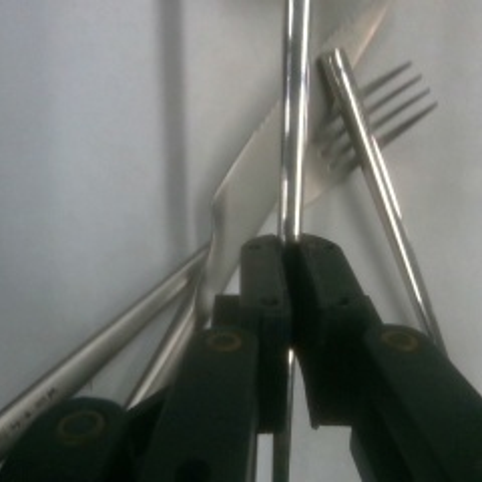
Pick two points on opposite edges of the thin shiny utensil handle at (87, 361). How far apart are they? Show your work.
True span ~ 1.1 cm
Opposite edges: (76, 348), (98, 372)
Span in the image = sqrt((98 - 76)**2 + (372 - 348)**2) = 33 px
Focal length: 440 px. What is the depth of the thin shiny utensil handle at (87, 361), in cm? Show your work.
Distance = focal length * true span / span in the image = 440 * 1.1 / 33 = 14.7 cm
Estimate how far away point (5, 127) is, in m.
0.134
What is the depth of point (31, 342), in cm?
14.2
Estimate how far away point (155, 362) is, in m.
0.148
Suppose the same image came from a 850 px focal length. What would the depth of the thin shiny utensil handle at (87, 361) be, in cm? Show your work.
Distance = focal length * true span / span in the image = 850 * 1.1 / 33 = 28.3 cm
